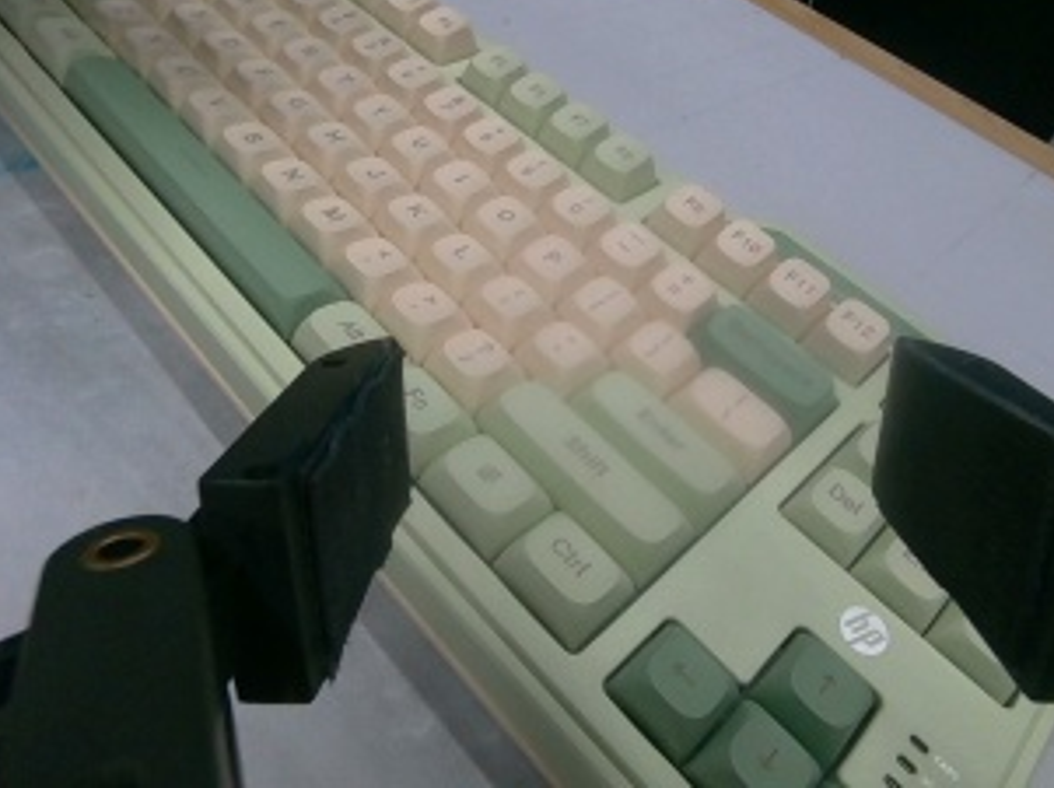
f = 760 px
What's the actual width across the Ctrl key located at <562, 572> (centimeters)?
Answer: 2.1 centimeters
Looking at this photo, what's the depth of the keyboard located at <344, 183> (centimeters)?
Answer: 20.5 centimeters
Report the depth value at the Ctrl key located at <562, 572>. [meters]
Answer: 0.142 meters
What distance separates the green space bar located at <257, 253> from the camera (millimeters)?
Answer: 179 millimeters
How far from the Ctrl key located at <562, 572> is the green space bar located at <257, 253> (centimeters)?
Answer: 10.5 centimeters
